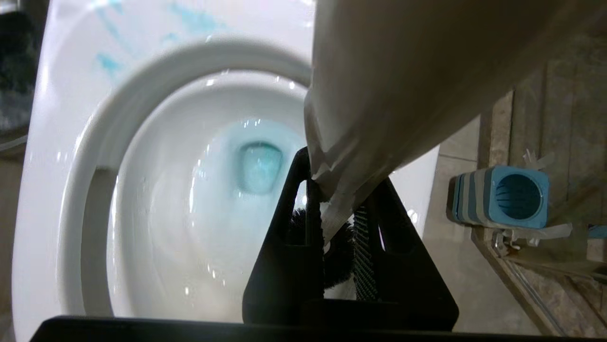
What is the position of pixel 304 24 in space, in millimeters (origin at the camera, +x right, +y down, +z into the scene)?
(-1, -143, 294)

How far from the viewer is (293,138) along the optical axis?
1.404ft

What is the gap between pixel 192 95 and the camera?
1.156ft

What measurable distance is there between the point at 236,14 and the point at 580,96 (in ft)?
2.672

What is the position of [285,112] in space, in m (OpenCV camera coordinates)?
(-0.025, -0.076, 0.387)

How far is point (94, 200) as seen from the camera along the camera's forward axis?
0.994 feet

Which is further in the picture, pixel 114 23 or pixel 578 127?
pixel 578 127

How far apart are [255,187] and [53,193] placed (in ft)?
0.806

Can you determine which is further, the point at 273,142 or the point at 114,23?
the point at 273,142

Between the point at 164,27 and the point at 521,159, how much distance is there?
709 millimetres

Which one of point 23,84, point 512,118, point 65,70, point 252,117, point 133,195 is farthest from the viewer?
point 512,118

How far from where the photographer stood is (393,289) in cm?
7.4

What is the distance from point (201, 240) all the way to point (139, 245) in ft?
0.260

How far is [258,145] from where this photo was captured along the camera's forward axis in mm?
452

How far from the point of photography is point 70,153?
0.278m

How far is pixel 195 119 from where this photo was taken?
0.378 m

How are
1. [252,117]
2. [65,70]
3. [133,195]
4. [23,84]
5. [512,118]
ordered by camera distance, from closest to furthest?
[65,70] < [133,195] < [252,117] < [23,84] < [512,118]

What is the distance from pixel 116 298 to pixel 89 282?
35 millimetres

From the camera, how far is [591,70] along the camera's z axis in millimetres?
707

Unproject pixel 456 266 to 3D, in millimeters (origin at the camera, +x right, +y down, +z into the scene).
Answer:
(336, 209, 672)

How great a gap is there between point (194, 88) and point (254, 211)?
7.56 inches

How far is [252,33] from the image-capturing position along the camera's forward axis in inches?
11.53

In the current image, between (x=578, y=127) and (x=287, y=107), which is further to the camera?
(x=578, y=127)
